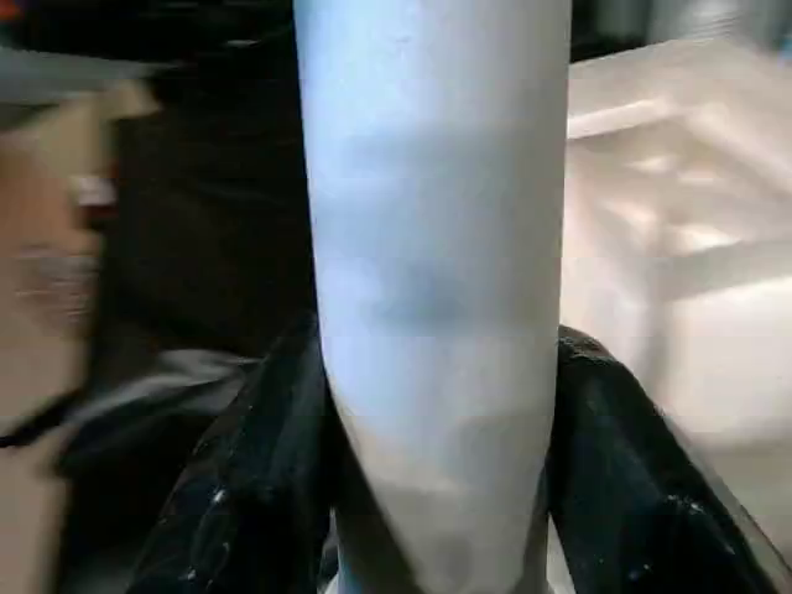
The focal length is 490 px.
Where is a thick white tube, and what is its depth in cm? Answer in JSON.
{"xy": [436, 99], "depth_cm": 6.6}
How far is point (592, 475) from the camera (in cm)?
7.4
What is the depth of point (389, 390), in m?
0.077
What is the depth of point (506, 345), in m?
0.076
